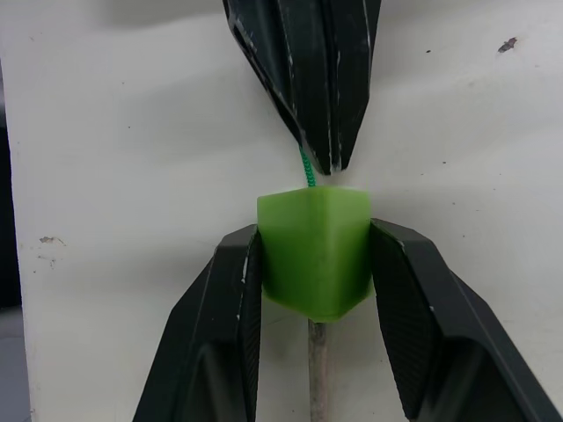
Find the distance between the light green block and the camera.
7.9 cm
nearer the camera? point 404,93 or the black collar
black collar not found
